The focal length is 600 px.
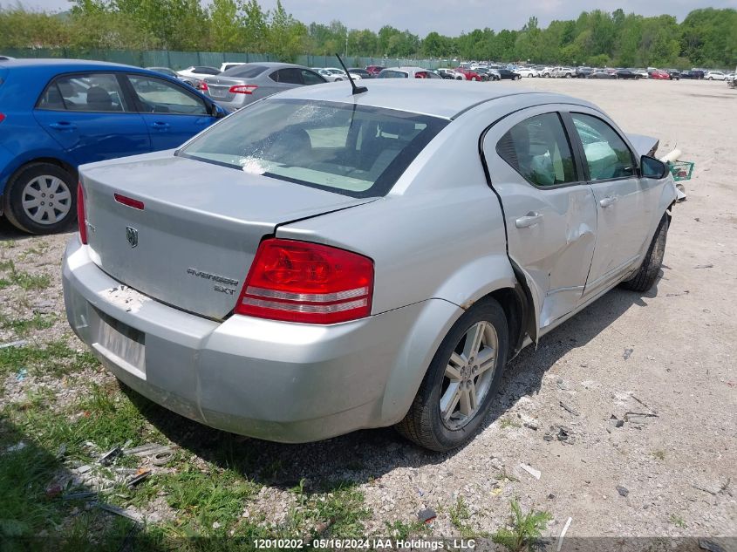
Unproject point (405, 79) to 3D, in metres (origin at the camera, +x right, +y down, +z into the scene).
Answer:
(0.24, -1.29, 3.96)

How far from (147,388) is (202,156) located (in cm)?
133

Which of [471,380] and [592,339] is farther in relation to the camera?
[592,339]

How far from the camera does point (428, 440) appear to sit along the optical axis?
2.78 metres

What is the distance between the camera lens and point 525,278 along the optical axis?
3.06 m

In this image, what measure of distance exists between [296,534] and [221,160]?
1.81 meters

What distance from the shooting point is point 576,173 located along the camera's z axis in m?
3.68

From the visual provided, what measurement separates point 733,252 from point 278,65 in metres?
12.4

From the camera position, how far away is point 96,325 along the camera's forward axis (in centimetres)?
269

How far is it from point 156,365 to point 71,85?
4.89 m

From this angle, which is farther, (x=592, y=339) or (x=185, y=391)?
(x=592, y=339)

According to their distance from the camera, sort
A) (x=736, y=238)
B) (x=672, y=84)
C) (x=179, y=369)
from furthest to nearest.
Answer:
(x=672, y=84) > (x=736, y=238) > (x=179, y=369)

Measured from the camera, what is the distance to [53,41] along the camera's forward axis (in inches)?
1540

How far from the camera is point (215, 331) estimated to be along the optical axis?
7.32 ft

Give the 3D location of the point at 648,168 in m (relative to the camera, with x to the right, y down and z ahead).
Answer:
(2.11, -0.81, 4.55)

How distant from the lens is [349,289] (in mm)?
2225

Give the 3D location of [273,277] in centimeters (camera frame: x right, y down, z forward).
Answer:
(-35, 1, 220)

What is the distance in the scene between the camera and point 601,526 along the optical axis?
256 cm

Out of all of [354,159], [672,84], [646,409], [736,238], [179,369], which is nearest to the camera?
[179,369]

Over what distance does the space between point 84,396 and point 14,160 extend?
3.47m

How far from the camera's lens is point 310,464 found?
2.81 metres

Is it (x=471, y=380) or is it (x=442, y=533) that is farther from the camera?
(x=471, y=380)

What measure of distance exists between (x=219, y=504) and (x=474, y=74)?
197ft
